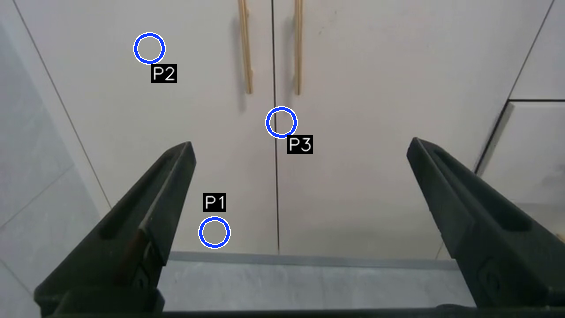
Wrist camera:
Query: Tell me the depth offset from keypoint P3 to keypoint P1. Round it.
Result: Around 18 cm.
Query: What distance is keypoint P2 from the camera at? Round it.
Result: Around 47 cm.
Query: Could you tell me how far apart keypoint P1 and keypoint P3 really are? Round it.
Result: Around 35 cm.
